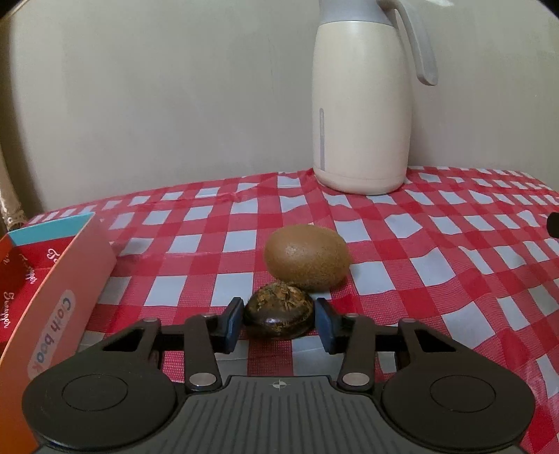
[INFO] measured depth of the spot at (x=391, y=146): 10.6 inches
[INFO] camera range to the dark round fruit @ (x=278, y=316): 5.5 inches
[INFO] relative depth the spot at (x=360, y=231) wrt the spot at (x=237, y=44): -2.4 inches
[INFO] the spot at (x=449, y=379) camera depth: 2.1 inches
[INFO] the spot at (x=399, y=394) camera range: 2.0 inches
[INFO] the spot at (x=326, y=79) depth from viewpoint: 9.7 inches
